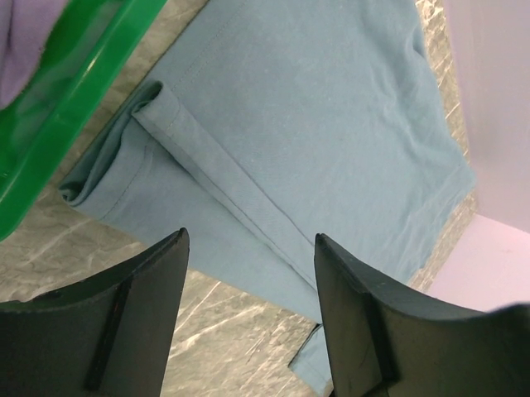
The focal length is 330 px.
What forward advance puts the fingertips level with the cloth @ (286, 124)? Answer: About 5.6 inches, forward only.
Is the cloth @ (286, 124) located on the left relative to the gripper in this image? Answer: no
